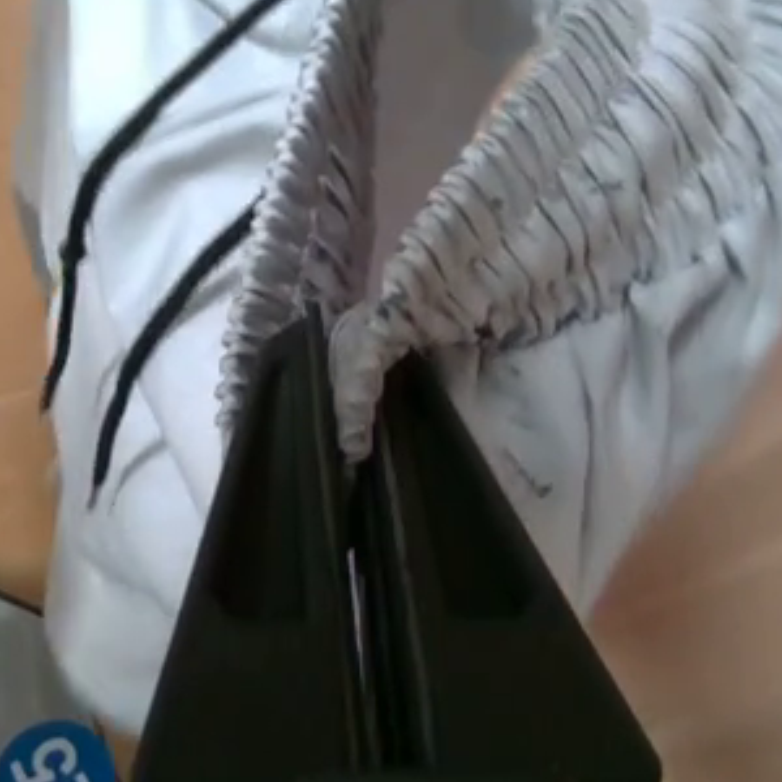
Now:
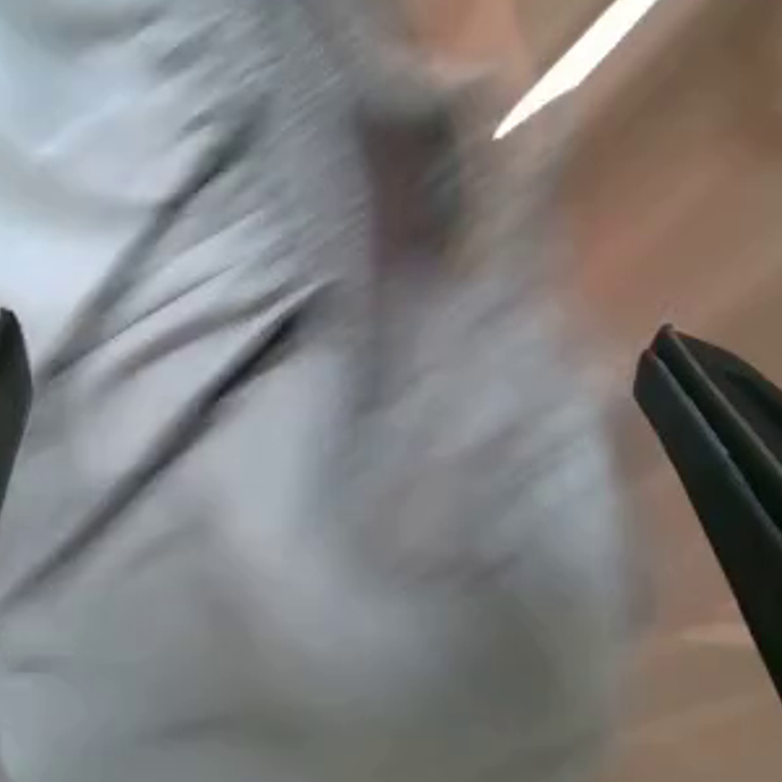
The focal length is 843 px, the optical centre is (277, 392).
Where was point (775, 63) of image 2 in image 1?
out of view
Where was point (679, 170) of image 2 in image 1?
out of view
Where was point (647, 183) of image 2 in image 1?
out of view
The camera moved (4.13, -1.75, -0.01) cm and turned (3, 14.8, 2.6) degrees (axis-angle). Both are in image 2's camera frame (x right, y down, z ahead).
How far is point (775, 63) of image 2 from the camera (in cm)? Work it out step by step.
Same point in image 1: out of view, so can't triangulate
Estimated depth ≈ 46.8 cm
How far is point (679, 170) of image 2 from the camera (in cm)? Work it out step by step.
Same point in image 1: out of view, so can't triangulate
Estimated depth ≈ 52.3 cm
